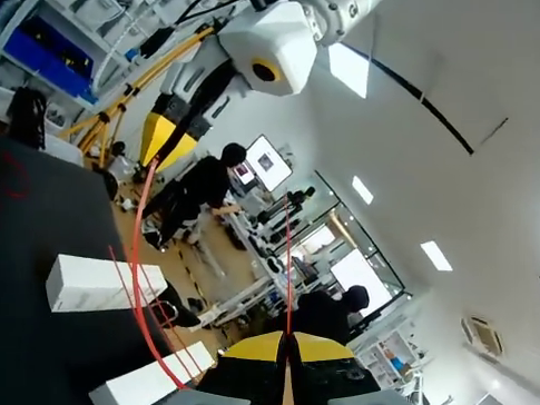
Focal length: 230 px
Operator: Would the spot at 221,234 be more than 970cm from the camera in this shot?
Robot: No.
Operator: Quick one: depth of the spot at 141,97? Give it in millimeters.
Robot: I'd say 2032mm.
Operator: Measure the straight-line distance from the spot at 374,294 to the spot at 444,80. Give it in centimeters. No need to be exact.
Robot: They're about 193cm apart.
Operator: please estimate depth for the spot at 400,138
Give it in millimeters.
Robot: Around 2274mm.
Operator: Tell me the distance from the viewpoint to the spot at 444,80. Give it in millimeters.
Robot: Roughly 1148mm from the viewpoint.
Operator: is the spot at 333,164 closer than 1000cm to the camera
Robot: Yes.
